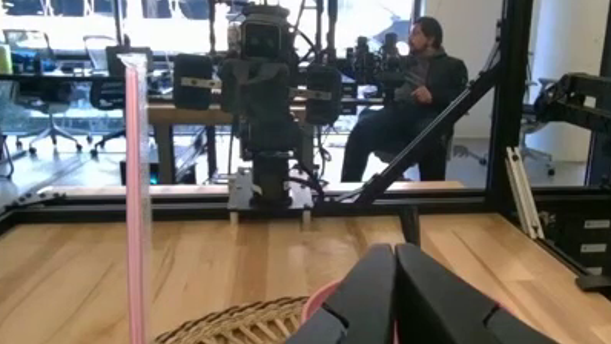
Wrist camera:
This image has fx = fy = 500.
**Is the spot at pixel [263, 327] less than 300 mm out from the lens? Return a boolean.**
False

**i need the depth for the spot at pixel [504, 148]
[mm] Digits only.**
749

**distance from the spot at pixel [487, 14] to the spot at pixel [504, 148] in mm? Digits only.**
3812

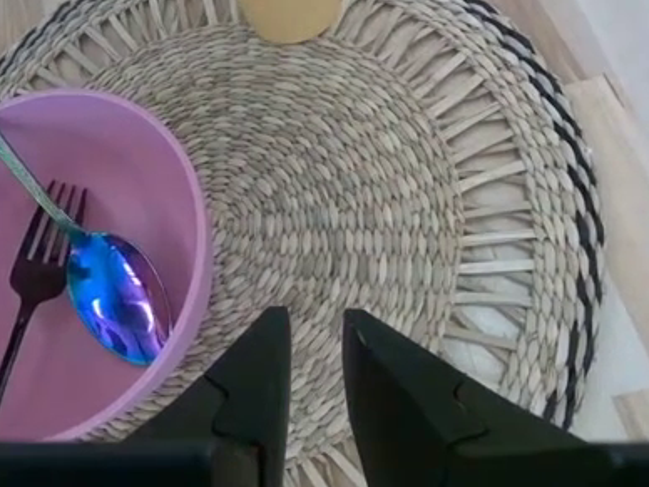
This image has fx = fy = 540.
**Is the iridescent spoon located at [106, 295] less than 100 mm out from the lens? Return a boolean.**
False

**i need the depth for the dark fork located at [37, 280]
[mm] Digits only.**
239

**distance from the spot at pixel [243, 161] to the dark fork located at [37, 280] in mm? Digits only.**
120

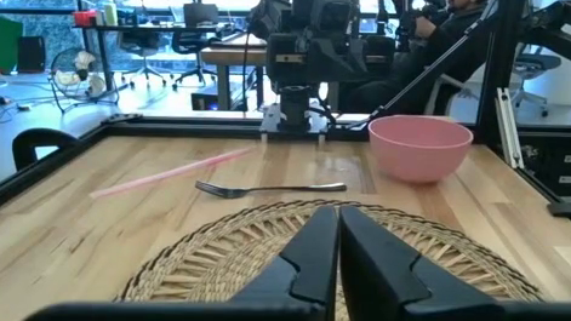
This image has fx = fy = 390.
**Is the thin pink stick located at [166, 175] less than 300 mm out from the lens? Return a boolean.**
False

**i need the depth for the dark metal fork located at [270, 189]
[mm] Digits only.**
556

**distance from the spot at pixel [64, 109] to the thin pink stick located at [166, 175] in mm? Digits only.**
3579

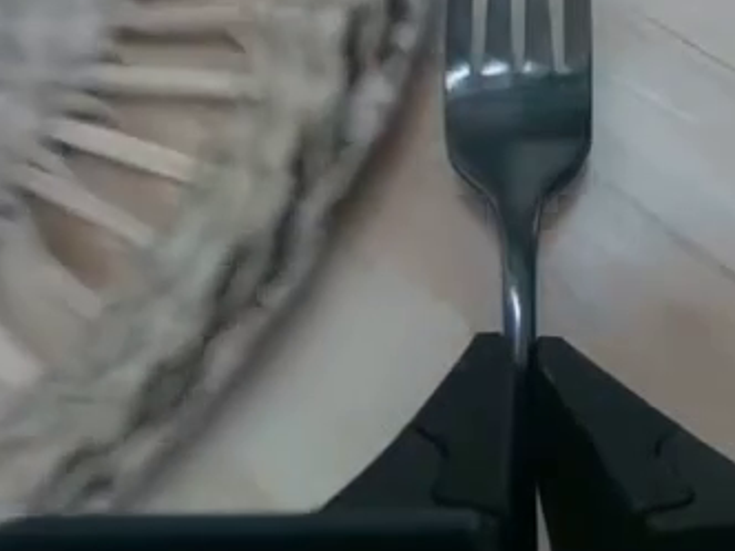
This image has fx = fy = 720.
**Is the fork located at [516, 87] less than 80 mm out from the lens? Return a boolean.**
False

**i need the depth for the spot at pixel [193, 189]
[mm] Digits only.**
140

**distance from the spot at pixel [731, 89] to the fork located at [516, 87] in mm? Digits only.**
39

